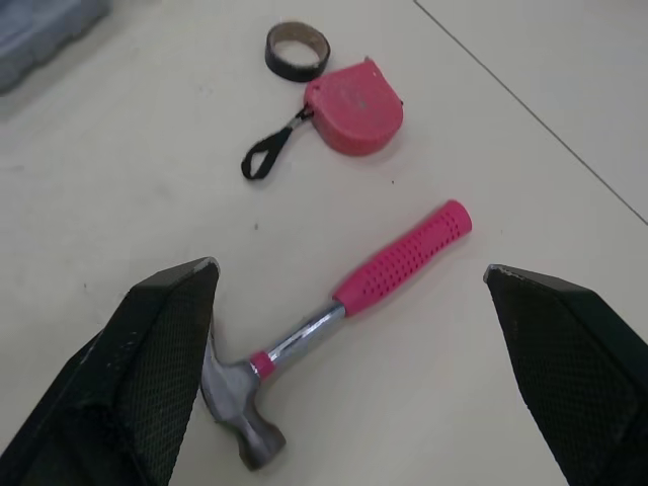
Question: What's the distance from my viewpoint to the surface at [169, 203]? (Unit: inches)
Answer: Maybe 8.4 in.

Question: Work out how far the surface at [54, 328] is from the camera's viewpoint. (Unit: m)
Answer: It's 0.181 m away.

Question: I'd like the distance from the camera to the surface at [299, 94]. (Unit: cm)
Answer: Maybe 25.6 cm.

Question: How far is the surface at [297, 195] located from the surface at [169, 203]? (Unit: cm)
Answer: Somewhere around 7.1 cm.

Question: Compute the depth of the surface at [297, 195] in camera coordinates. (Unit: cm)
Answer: Roughly 23.4 cm.

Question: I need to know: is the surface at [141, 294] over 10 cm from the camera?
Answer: No.

